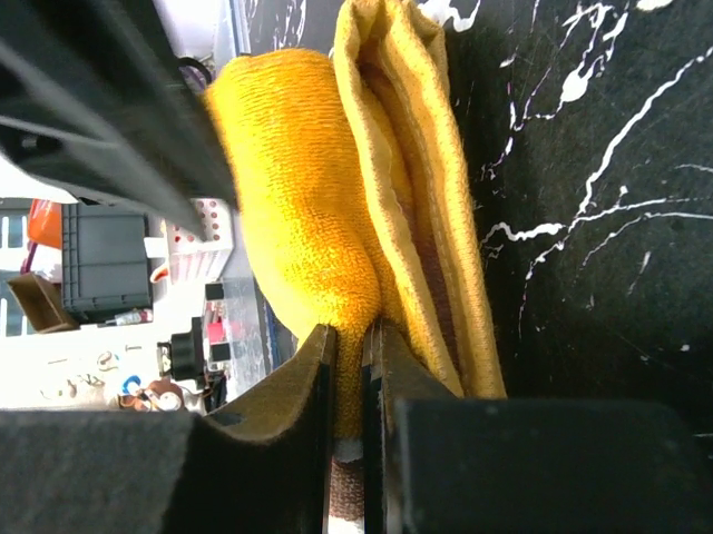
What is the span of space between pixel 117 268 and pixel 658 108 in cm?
243.0

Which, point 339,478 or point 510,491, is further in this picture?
point 339,478

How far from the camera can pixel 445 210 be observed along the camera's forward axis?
120 millimetres

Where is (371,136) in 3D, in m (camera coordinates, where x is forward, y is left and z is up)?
(0.123, -0.004, 0.033)

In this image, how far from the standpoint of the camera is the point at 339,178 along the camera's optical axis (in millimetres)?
137

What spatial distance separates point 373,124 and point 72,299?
2.37 m

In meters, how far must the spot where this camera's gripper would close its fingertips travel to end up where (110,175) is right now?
0.09

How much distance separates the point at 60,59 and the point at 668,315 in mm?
153

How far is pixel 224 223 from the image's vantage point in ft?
2.09

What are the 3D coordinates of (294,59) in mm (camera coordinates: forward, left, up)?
(140, 18, 60)

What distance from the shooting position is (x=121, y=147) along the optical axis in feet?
0.45

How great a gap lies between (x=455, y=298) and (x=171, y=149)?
99 mm

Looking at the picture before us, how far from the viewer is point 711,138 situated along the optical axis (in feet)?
0.23

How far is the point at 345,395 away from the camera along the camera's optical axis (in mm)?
124

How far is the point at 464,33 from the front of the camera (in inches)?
5.07

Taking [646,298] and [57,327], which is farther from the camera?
[57,327]

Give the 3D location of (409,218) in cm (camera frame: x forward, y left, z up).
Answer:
(13.2, -1.5, 1.3)

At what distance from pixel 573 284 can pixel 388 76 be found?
0.07 m

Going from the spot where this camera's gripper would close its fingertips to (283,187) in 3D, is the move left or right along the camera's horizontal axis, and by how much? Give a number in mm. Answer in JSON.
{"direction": "left", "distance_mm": 20}

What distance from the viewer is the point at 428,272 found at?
0.426 feet

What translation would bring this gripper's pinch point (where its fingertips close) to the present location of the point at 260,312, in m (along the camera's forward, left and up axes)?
(0.316, 0.091, -0.024)

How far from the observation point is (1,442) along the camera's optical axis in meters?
0.03

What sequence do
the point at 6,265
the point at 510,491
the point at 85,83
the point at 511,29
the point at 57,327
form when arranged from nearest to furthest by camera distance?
the point at 510,491, the point at 511,29, the point at 85,83, the point at 57,327, the point at 6,265

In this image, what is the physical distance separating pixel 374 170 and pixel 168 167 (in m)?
0.06

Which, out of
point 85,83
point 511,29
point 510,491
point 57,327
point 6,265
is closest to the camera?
point 510,491

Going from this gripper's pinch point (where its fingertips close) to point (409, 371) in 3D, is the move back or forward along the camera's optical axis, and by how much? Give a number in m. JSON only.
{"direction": "back", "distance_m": 0.053}

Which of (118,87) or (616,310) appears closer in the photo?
(616,310)
